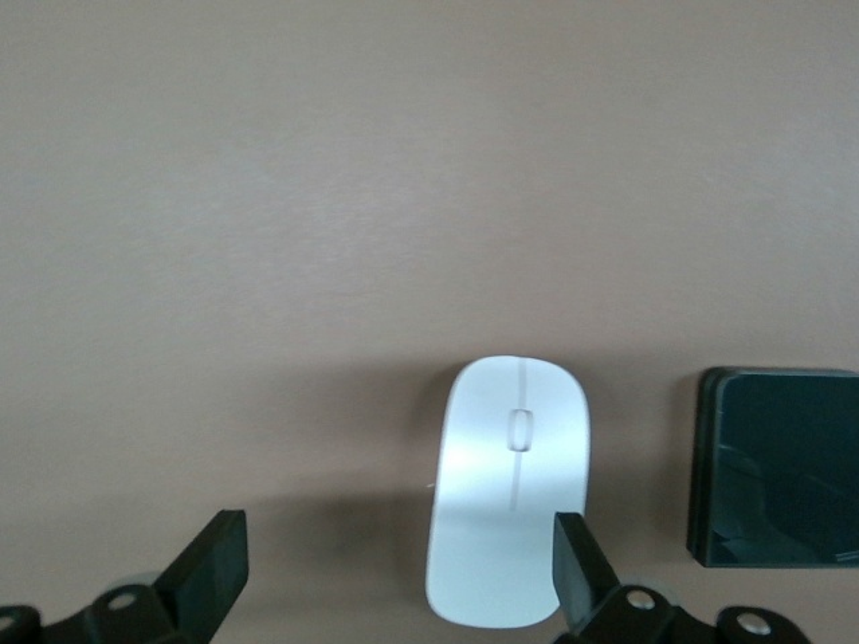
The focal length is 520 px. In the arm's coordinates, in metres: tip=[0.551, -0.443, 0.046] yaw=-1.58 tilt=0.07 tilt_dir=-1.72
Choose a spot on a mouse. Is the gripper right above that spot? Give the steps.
Mouse: pixel (514, 455)
Going straight down, the gripper lands at: (400, 459)
Error right in the image ≈ 0.045 m
Error up in the image ≈ 0.007 m
Image right, in the arm's axes = (cos(yaw), sin(yaw)) = (cos(-1.58), sin(-1.58)) = (-0.009, -1.000)
Image up, in the arm's axes = (-sin(yaw), cos(yaw)) = (1.000, -0.009)
Move = error right × image right + error up × image up = 0.045 × (-0.009, -1.000) + 0.007 × (1.000, -0.009) = (0.007, -0.045) m
Target = tip + move = (0.551, -0.443) + (0.007, -0.045) = (0.558, -0.488) m
Length of the move = √(0.007² + (-0.045)²) = 0.046 m
Lined up (within 0.02 m)? 0.046 ≥ 0.02, so no
